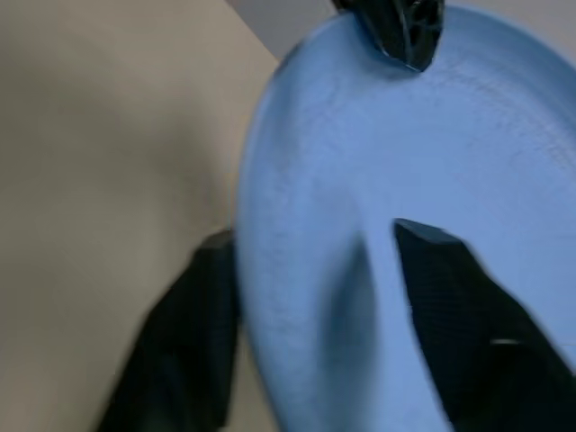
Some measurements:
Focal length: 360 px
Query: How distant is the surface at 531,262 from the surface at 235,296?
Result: around 12.2 centimetres
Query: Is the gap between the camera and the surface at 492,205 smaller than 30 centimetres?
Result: yes
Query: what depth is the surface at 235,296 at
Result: around 7.7 centimetres
